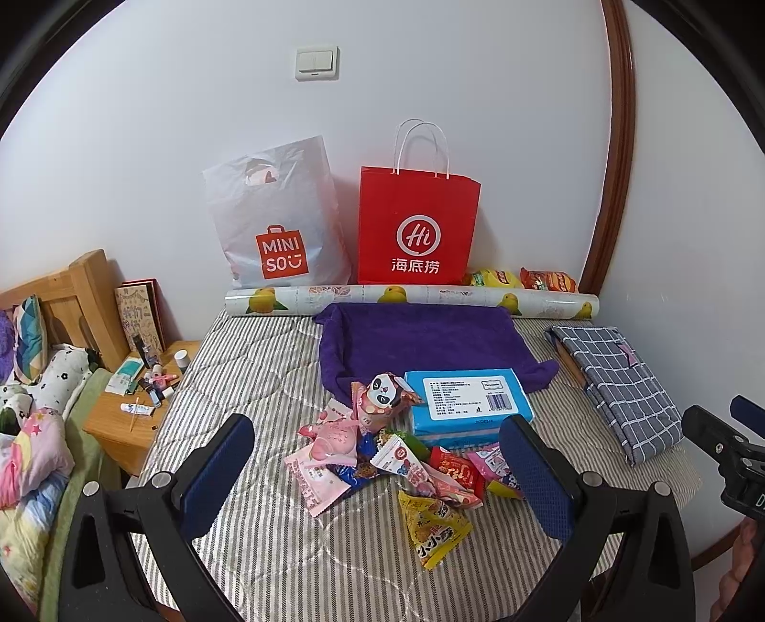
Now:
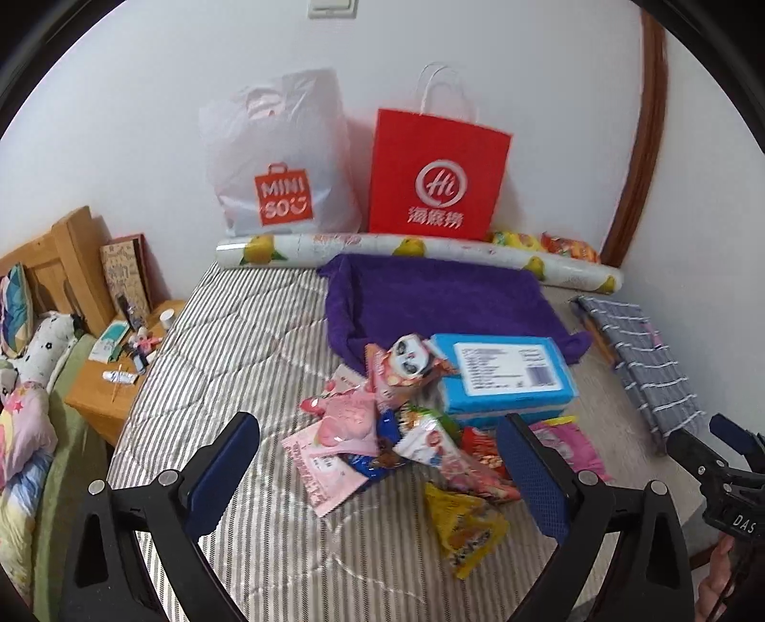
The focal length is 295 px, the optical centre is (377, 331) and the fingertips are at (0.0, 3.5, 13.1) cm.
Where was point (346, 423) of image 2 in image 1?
[333, 442]
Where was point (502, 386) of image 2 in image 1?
[462, 412]
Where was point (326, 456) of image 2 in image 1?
[317, 468]
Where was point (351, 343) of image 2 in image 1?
[339, 381]
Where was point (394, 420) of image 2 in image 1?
[373, 441]
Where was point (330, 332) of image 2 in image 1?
[323, 372]
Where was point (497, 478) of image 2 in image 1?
[457, 486]
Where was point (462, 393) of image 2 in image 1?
[428, 418]
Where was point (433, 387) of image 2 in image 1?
[406, 414]
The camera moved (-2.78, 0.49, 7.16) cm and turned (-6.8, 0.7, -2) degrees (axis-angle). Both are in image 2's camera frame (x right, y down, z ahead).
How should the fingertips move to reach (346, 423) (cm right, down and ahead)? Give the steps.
In image 1: (333, 442)
Lens distortion: too large to triangulate
Depth by eye ≈ 23.1 cm
Right of the camera ≈ -2.5 cm
Down from the camera ≈ 7.4 cm
From the fingertips = (right, down, depth) − fingertips = (-2.5, 7.4, 23.1) − (0.0, 3.5, 13.1) = (-2.5, 3.9, 10.0) cm
Would the fingertips close on that exact spot? no
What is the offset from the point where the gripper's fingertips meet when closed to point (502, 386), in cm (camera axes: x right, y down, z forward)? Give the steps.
In image 1: (462, 412)
Lens distortion: too large to triangulate
Depth by eye ≈ 25.9 cm
Right of the camera ≈ 11.9 cm
Down from the camera ≈ 5.2 cm
From the fingertips = (right, down, depth) − fingertips = (11.9, 5.2, 25.9) − (0.0, 3.5, 13.1) = (11.9, 1.7, 12.8) cm
Would the fingertips close on that exact spot? no
